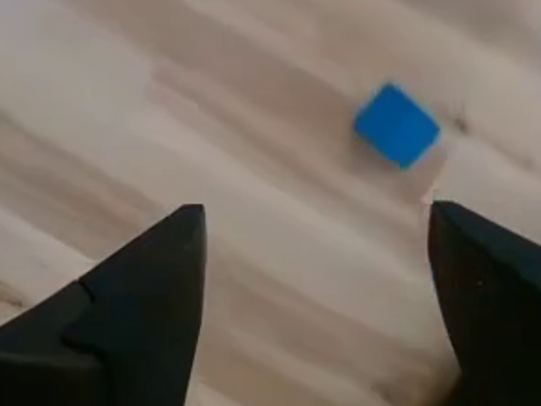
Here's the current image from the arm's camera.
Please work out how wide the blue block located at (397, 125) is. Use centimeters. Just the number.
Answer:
4.0
